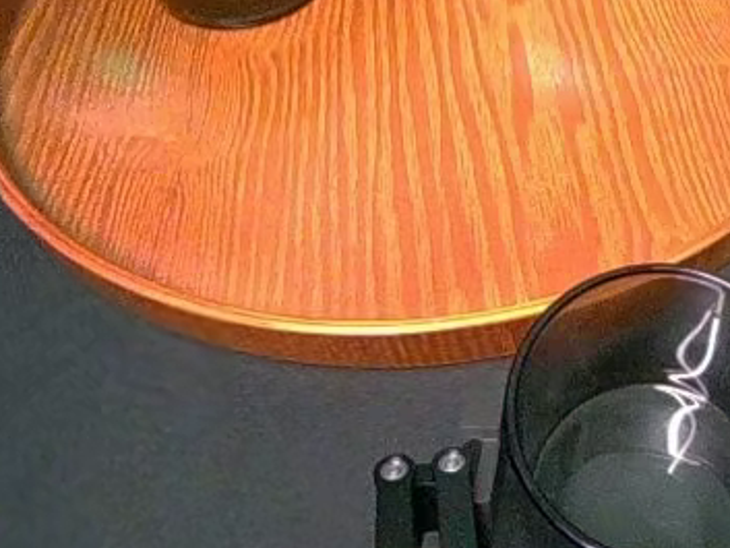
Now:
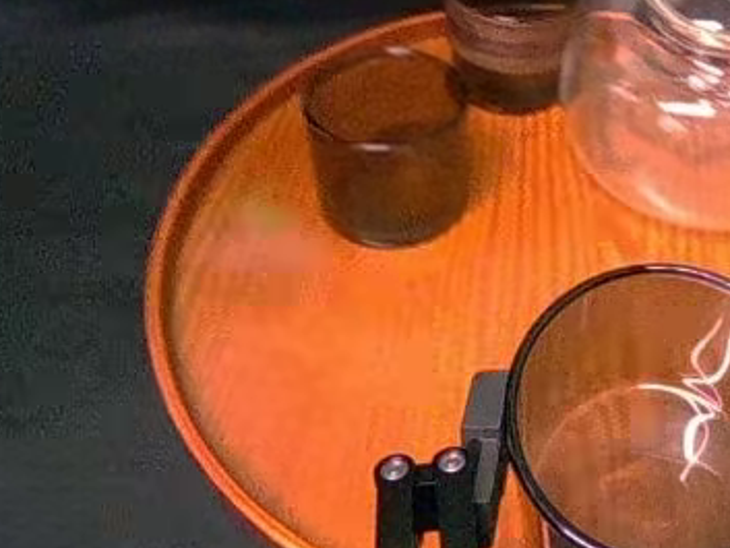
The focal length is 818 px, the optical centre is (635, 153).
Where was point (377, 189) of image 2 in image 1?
out of view
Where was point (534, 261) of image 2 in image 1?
[410, 20]
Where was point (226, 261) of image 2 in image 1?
[58, 68]
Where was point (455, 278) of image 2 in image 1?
[325, 46]
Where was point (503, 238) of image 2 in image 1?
[373, 3]
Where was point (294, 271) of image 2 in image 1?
[140, 66]
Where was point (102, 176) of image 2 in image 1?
out of view
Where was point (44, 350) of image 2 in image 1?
out of view
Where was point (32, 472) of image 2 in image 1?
out of view
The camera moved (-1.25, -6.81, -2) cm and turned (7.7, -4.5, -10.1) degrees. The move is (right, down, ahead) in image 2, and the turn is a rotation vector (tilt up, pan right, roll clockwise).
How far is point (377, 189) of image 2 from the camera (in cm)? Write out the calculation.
In image 1: out of view, so can't triangulate
Depth: about 32.1 cm
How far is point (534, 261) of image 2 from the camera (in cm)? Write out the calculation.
In image 1: (410, 20)
Lens distortion: small
Corrected for the turn = (410, 20) rotated by (-7.7, 4.5, 10.1) degrees = (497, 101)
Parallax in y = 101 - 261 = -160 px
Pixels from centre = 101 - 153 = -52 px
Depth = (focal length * move down - pixels from centre * move ahead) / parallax = (818 * (-6.81) - (-52) * (-2)) / (-160) = (-5570.58 - 104) / (-160) = -5674.58 / (-160) = 35.5 cm
